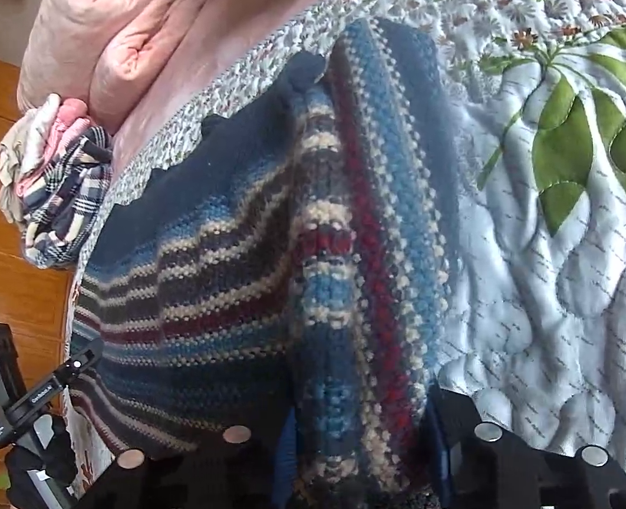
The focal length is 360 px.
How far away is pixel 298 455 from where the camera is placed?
0.298 feet

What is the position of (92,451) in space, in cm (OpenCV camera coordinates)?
(-36.0, 29.6, 42.8)

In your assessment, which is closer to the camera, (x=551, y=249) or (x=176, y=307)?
(x=551, y=249)

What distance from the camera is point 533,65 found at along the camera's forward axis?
0.364 ft

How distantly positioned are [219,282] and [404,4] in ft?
0.63

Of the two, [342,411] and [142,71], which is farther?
[142,71]

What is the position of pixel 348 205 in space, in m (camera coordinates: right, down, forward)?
(0.010, -0.015, 0.107)

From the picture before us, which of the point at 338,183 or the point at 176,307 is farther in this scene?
the point at 176,307

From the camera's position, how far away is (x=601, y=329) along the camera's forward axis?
0.08 m

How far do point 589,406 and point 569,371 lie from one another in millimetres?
13

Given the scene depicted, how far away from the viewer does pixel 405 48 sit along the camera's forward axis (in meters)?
0.12

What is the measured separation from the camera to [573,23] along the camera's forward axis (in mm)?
99

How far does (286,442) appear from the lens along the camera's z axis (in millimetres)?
81

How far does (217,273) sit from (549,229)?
0.15 meters

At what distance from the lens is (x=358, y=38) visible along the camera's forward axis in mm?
124

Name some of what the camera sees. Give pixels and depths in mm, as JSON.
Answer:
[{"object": "pink blanket", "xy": [125, 12], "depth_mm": 532}, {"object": "white quilt", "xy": [625, 283], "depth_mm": 74}]

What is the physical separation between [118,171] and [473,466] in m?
0.75

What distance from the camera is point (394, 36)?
123mm
